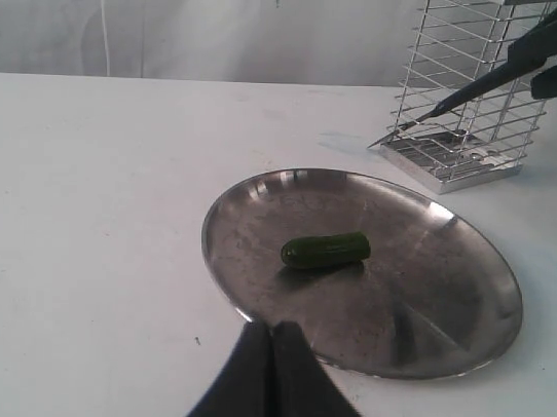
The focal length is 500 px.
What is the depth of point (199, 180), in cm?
49.4
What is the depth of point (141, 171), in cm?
49.2
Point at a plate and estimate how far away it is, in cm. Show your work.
Pixel: (429, 308)
Endpoints: (206, 215), (517, 332)
Size in pixels = sqrt((517 - 206)**2 + (332 - 215)**2) = 332 px
Actual size ~ 25.3 cm
Depth = focal length * actual size / size in pixels = 500 * 25.3 / 332 = 38.1 cm
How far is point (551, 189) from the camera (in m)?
0.609
